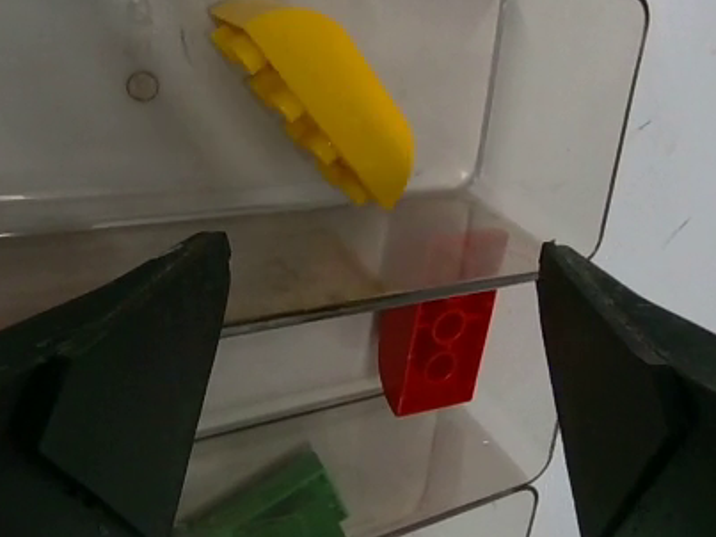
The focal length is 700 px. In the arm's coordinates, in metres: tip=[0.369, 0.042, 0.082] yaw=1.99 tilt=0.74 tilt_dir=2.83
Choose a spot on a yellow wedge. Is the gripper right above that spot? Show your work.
Yellow wedge: at (315, 96)
Going straight down, the gripper lands at: (265, 161)
Gap right in the picture ≈ 0.002 m
Gap up in the picture ≈ 0.026 m
Picture right, in the arm's axes = (cos(yaw), sin(yaw)) = (cos(1.99), sin(1.99)) = (-0.407, 0.913)
Picture up, in the arm's axes = (-sin(yaw), cos(yaw)) = (-0.913, -0.407)
Move = gap right × picture right + gap up × picture up = 0.002 × (-0.407, 0.913) + 0.026 × (-0.913, -0.407) = (-0.025, -0.009) m
Target = tip + move = (0.369, 0.042) + (-0.025, -0.009) = (0.344, 0.033) m
Length of the move = √((-0.025)² + (-0.009)²) = 0.027 m
Lined up (within 0.02 m)? 0.027 ≥ 0.02, so no
